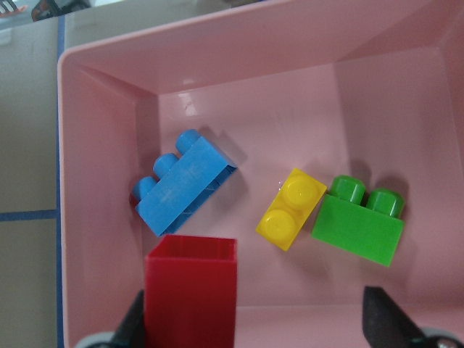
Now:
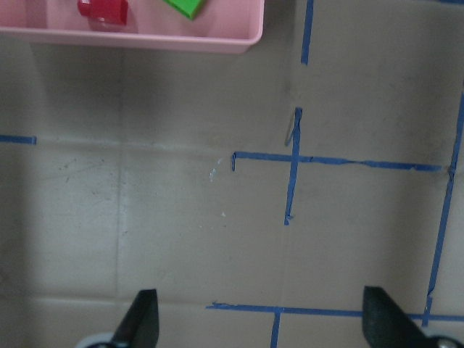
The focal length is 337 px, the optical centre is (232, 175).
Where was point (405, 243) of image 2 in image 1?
out of view
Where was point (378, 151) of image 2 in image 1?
out of view
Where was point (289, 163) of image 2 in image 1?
out of view
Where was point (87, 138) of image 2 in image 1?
out of view
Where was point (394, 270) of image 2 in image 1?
out of view
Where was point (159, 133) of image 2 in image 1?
out of view
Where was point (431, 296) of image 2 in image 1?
out of view
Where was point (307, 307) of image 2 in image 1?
out of view
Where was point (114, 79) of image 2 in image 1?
out of view
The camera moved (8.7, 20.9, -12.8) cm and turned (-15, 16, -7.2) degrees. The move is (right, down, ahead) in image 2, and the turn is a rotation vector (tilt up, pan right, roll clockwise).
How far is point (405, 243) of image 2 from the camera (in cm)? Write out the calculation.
Match in image 1: out of view, so can't triangulate
Estimated depth ≈ 51.7 cm
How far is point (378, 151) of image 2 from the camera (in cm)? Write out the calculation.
Match in image 1: out of view, so can't triangulate
Estimated depth ≈ 49.0 cm
